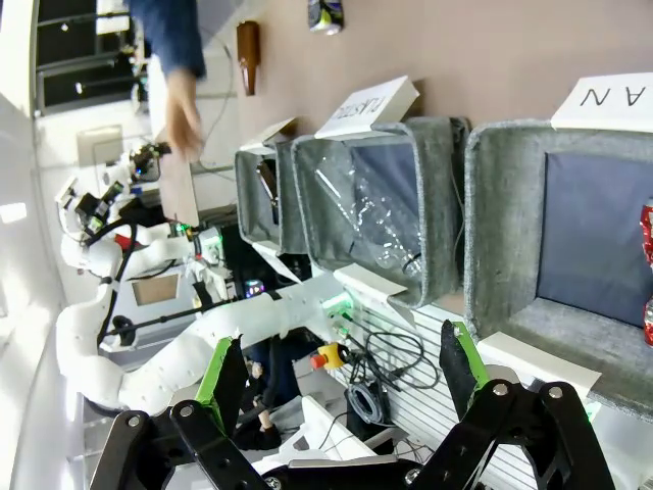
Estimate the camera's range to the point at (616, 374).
about 259 mm
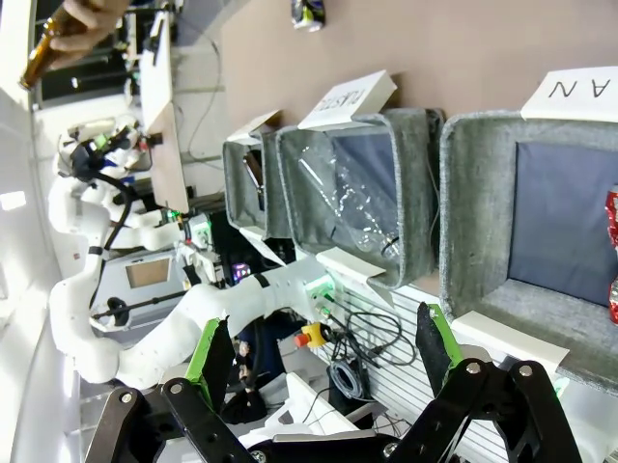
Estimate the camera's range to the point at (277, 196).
about 688 mm
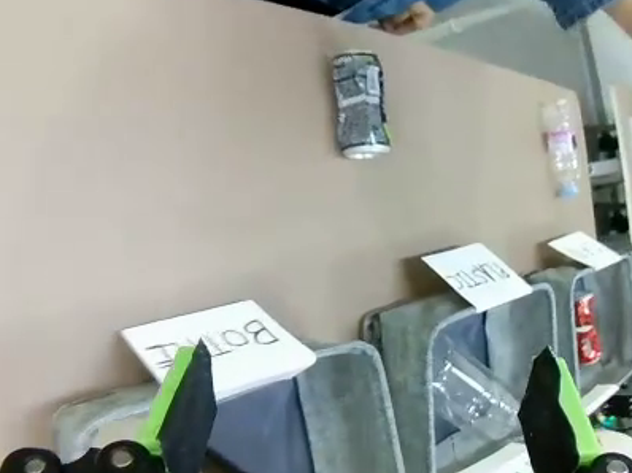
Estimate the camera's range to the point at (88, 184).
about 448 mm
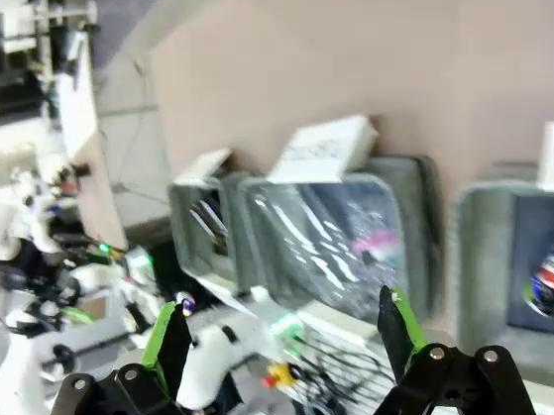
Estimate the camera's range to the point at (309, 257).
about 617 mm
